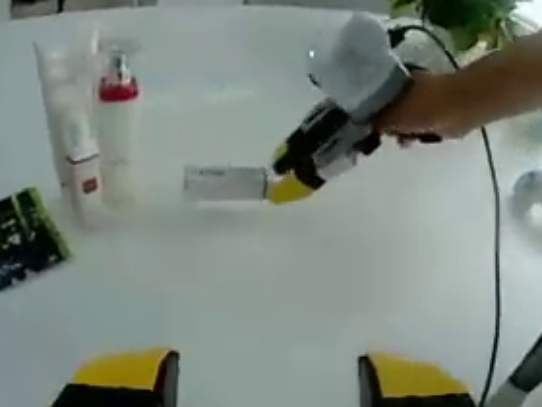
**Need depth of the point at (531, 214) from the camera.
[A] 15 centimeters
[B] 55 centimeters
[C] 29 centimeters**
[B]

**Which has the larger depth value, the point at (304, 113) or the point at (148, 204)?
[A] the point at (148, 204)
[B] the point at (304, 113)**
[B]

**From the camera's point of view, is the point at (308, 262) or the point at (359, 18) farther away?
[A] the point at (308, 262)
[B] the point at (359, 18)**
[A]

**distance from camera to the point at (270, 188)?
[A] 63 centimeters
[B] 42 centimeters**
[B]

**How far is the point at (115, 187) from me, looking through this camera?
[A] 69 centimeters
[B] 118 centimeters
[C] 41 centimeters**
[C]

**The point at (304, 113) and the point at (148, 204): distance?
[A] 61 centimeters
[B] 33 centimeters
[C] 111 centimeters
[D] 204 centimeters**
[B]

